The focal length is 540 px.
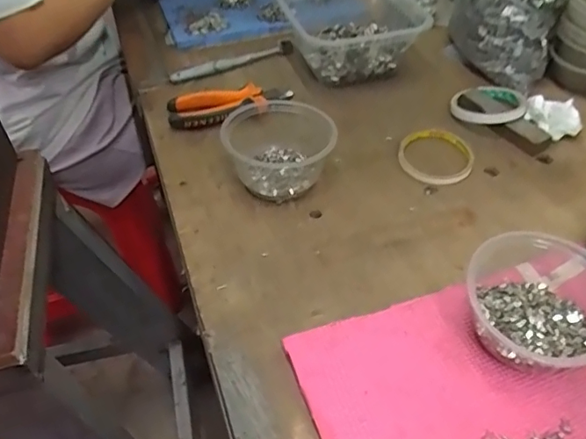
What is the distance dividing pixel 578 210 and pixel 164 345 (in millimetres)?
786

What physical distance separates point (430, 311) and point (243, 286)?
0.17 meters

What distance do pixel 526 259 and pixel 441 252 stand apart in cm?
7.6

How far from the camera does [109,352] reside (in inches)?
41.66

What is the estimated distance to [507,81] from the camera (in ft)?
2.31

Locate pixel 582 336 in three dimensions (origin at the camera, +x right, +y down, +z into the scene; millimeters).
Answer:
(216, 88, 401)

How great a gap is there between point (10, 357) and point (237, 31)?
0.55m

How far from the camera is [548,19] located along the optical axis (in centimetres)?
66.6

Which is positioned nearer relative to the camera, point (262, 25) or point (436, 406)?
point (436, 406)

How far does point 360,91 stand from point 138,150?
43.5cm

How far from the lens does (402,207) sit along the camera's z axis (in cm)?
55.2

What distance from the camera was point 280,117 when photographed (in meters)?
0.62

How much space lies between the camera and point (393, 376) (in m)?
0.42

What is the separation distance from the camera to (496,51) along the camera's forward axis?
685 millimetres

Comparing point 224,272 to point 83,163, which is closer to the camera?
point 224,272

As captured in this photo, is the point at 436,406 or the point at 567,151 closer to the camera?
the point at 436,406

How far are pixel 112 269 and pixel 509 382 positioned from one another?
632mm

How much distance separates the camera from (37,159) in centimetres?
65.1

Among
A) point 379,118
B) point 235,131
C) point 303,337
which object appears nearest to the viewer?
point 303,337

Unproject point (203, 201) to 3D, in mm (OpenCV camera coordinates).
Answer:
(-92, -19, 553)

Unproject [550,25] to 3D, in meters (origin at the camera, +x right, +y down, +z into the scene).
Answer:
(0.322, -0.243, 0.673)

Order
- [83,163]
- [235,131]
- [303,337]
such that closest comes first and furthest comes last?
[303,337]
[235,131]
[83,163]

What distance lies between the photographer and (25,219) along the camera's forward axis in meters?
0.59
